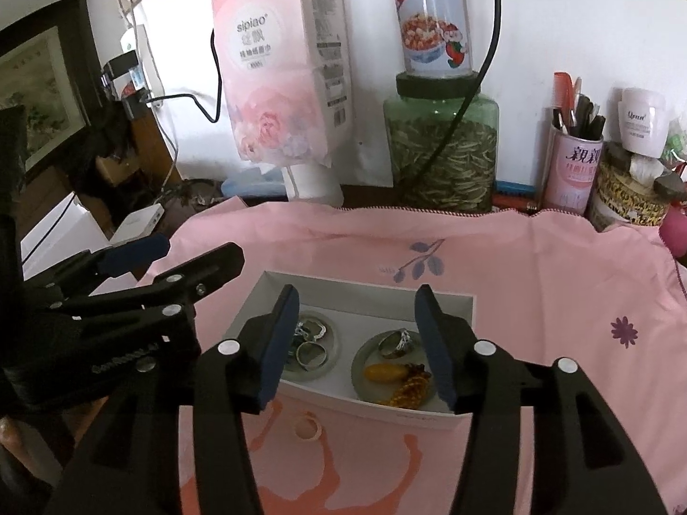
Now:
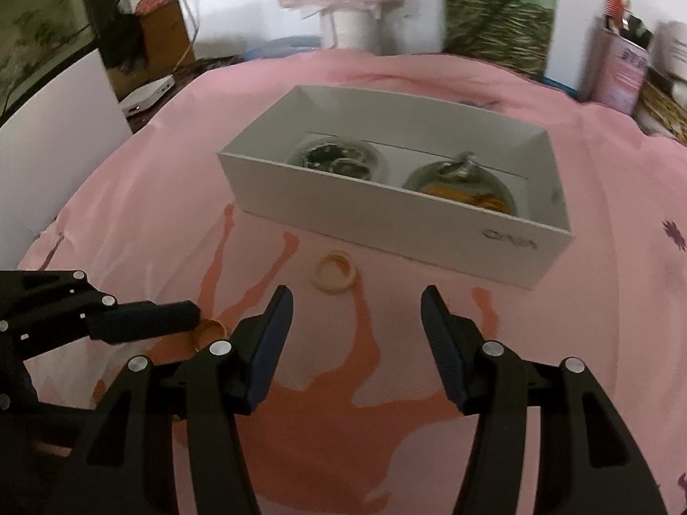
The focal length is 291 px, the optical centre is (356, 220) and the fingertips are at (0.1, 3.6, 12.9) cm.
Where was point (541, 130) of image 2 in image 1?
[467, 299]
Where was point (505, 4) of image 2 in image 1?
[444, 144]
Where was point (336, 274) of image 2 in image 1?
[309, 429]
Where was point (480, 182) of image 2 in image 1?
[415, 351]
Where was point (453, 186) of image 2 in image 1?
[391, 361]
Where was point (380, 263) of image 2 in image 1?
[338, 421]
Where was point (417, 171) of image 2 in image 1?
[364, 346]
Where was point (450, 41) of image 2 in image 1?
[398, 182]
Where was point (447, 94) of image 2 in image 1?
[397, 245]
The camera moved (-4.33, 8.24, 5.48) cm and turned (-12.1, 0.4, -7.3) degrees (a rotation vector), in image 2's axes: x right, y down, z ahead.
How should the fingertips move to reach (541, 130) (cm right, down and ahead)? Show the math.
In image 1: (467, 299)
Lens distortion: too large to triangulate
Depth by eye ≈ 15.3 cm
Right of the camera ≈ 11.9 cm
Down from the camera ≈ -5.8 cm
Offset = (right, down, depth) - fingertips = (11.9, -5.8, 15.3) - (0.1, 3.6, 12.9) = (11.8, -9.4, 2.4) cm
Would the fingertips close on that exact spot? no
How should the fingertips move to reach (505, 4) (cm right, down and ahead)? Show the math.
In image 1: (444, 144)
Lens distortion: too large to triangulate
Depth by eye ≈ 18.0 cm
Right of the camera ≈ 13.3 cm
Down from the camera ≈ -19.3 cm
Offset = (right, down, depth) - fingertips = (13.3, -19.3, 18.0) - (0.1, 3.6, 12.9) = (13.2, -22.9, 5.1) cm
Would the fingertips close on that exact spot? no
